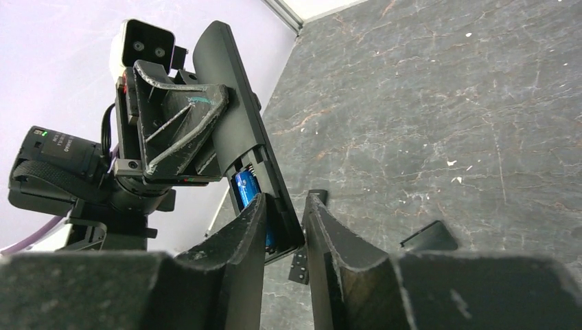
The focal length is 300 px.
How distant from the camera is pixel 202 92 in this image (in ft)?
0.58

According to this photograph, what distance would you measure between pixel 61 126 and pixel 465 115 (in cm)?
71.6

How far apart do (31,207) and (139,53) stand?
16.1 cm

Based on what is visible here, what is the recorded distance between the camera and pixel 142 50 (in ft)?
0.85

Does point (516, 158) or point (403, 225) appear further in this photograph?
point (403, 225)

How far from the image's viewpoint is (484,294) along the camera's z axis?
1.22 inches

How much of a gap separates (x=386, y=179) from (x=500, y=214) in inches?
5.77

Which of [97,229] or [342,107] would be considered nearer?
[97,229]

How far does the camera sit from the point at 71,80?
58.8 centimetres

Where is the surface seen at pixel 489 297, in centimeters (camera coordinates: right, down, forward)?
(2.1, 1.4, 3.1)

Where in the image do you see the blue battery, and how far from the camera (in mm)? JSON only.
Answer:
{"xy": [246, 188], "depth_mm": 159}

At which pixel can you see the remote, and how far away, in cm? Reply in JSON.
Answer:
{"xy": [242, 120], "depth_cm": 16.3}

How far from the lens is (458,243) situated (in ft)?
1.08

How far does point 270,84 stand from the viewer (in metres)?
0.84

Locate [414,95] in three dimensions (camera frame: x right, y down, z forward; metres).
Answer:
(0.192, -0.108, 0.452)

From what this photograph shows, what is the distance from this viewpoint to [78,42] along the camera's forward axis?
1.923 feet

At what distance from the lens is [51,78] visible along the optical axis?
570 mm

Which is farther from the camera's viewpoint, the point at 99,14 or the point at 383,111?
the point at 99,14

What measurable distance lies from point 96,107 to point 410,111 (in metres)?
0.61
